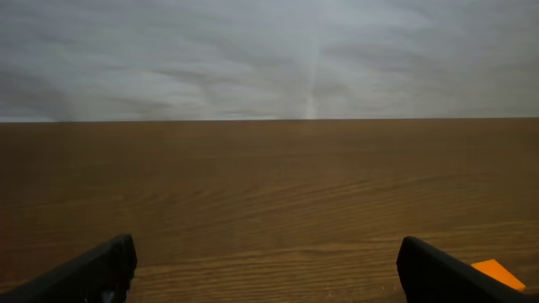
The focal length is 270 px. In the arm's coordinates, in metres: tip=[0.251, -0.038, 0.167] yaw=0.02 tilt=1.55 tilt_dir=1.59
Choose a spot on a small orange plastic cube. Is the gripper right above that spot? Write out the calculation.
Small orange plastic cube: at (489, 266)
Spot straight below the gripper: below the picture
Error right in the picture ≈ 0.268 m
Error up in the picture ≈ 0.165 m
Picture right, in the arm's axes = (cos(yaw), sin(yaw)) = (cos(0.02), sin(0.02)) = (1.000, 0.020)
Picture up, in the arm's axes = (-sin(yaw), cos(yaw)) = (-0.020, 1.000)
Move = error right × picture right + error up × picture up = 0.268 × (1.000, 0.020) + 0.165 × (-0.020, 1.000) = (0.265, 0.170) m
Goal = tip + move = (0.251, -0.038) + (0.265, 0.170) = (0.516, 0.132) m
Distance to move = √(0.265² + 0.170²) = 0.315 m
Lined up (within 0.02 m)? 0.315 ≥ 0.02, so no
